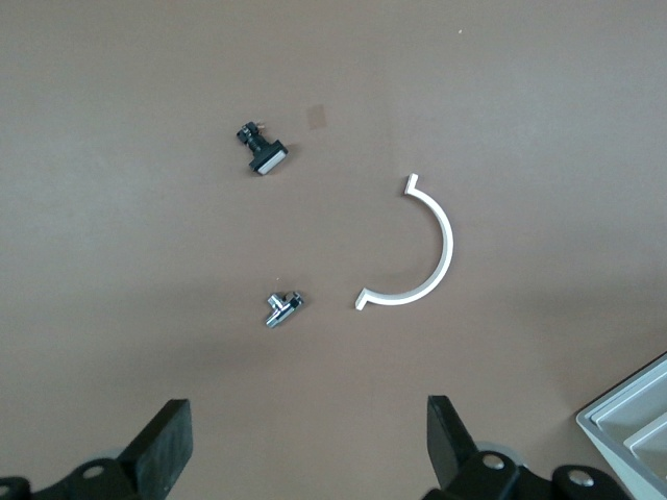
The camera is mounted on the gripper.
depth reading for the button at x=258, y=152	52.3 cm
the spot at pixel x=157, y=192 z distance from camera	54.8 cm
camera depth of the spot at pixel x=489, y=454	10.8 cm
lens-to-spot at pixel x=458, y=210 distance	54.9 cm
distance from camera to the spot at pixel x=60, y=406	58.9 cm
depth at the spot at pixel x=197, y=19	51.9 cm
